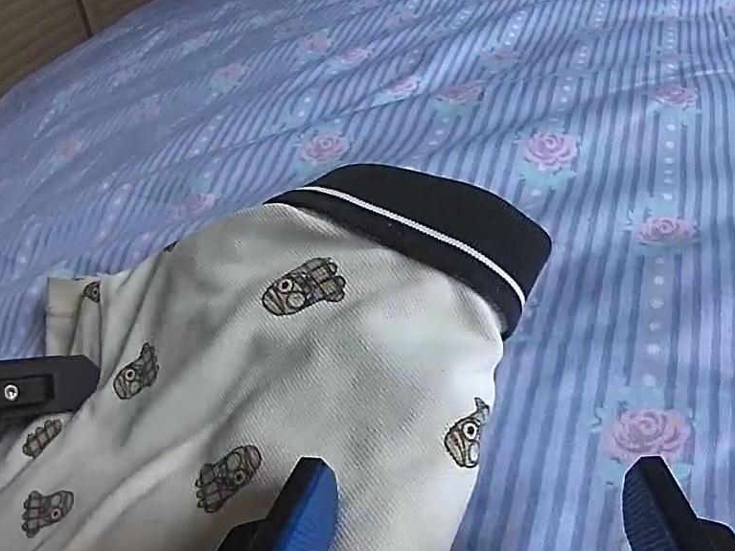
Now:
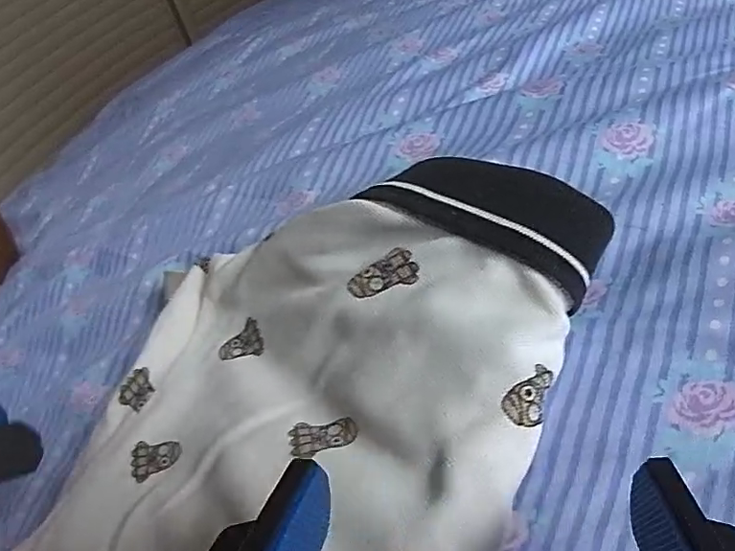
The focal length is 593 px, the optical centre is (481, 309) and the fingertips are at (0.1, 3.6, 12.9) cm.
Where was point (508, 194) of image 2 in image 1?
[441, 204]
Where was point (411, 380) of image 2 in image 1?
[339, 410]
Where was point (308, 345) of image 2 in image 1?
[218, 368]
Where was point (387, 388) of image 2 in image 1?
[312, 419]
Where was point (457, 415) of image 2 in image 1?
[394, 452]
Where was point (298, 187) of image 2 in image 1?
[196, 189]
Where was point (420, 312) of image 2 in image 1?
[347, 333]
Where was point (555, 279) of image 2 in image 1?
[491, 299]
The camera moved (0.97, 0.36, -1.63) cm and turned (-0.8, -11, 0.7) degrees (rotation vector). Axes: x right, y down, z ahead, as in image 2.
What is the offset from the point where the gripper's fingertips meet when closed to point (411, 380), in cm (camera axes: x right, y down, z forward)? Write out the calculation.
Same point in image 1: (339, 410)
Lens distortion: too large to triangulate
Depth ~ 15.8 cm
Right of the camera = (x - centre x) * depth / focal length = (411 - 481) * 15.8 / 593 = -1.9 cm
Down from the camera = (y - centre y) * depth / focal length = (380 - 309) * 15.8 / 593 = 1.9 cm
From the fingertips = (right, down, depth) - fingertips = (-1.9, 1.9, 15.8) - (0.1, 3.6, 12.9) = (-2.0, -1.7, 2.9) cm
Between the fingers? no
